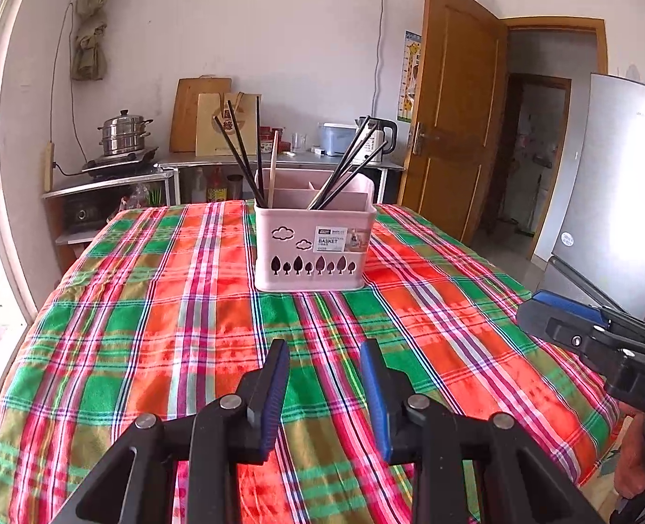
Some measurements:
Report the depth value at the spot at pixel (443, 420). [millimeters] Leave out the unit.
67

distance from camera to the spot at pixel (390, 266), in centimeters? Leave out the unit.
44.8

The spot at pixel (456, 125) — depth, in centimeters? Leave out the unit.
141.1

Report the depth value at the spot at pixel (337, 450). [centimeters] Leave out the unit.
18.5

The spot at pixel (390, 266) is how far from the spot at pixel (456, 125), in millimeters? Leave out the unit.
1428

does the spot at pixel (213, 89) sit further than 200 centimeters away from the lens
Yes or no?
No.

